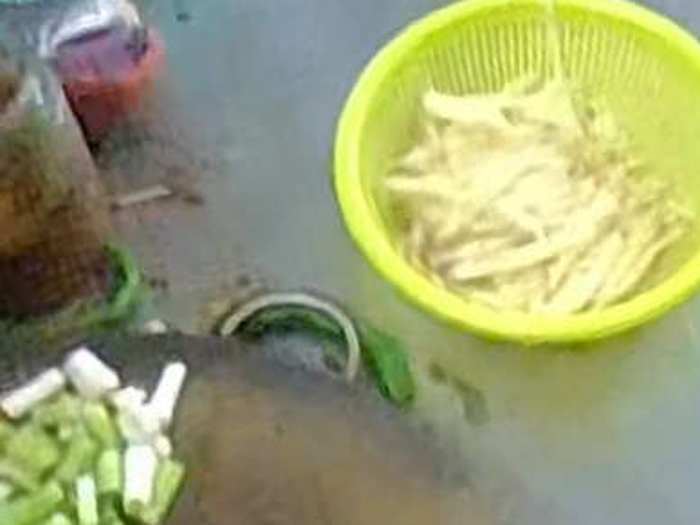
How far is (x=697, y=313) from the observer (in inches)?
25.05

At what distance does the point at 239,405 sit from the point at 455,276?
0.12 m

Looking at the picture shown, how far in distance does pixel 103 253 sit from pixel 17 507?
0.14 metres

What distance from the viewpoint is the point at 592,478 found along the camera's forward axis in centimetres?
60.6

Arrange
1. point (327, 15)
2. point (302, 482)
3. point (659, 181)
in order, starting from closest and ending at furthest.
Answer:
point (302, 482) < point (659, 181) < point (327, 15)

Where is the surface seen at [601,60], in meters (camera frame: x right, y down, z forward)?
(0.122, -0.098, 0.679)

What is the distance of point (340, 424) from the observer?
0.58 meters

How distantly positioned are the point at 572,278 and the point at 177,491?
0.19 m

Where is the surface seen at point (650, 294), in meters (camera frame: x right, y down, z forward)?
(0.135, 0.015, 0.631)

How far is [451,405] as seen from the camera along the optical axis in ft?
2.07

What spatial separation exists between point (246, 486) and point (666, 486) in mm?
178

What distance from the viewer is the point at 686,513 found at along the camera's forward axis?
1.957 ft

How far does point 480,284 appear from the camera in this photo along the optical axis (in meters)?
0.64

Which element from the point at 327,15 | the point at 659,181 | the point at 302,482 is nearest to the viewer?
the point at 302,482

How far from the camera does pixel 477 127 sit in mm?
673

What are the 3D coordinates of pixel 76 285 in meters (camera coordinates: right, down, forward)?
(-0.122, 0.010, 0.667)

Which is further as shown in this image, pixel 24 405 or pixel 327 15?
pixel 327 15

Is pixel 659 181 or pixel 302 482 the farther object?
pixel 659 181

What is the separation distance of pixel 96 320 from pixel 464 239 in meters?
0.17

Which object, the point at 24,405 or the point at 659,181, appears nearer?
the point at 24,405

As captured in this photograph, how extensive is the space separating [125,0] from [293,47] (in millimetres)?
86

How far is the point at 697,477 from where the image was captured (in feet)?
1.99

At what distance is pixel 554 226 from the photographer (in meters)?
0.65
